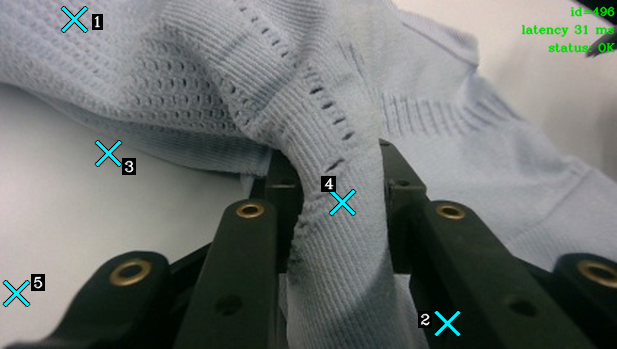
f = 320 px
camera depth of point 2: 6 cm.
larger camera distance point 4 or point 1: Point 1.
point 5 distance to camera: 9 cm.
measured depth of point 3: 11 cm.
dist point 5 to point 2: 11 cm.
